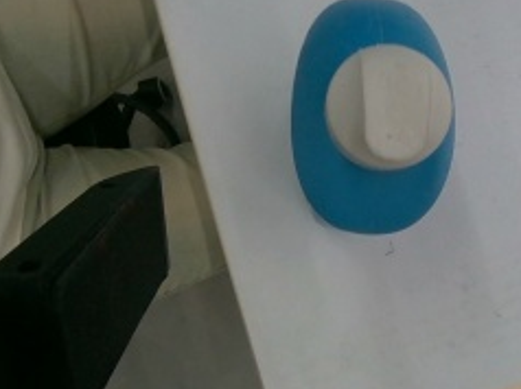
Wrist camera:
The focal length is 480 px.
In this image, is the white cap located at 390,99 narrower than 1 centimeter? No.
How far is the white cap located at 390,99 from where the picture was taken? Roughly 11.4 centimeters.
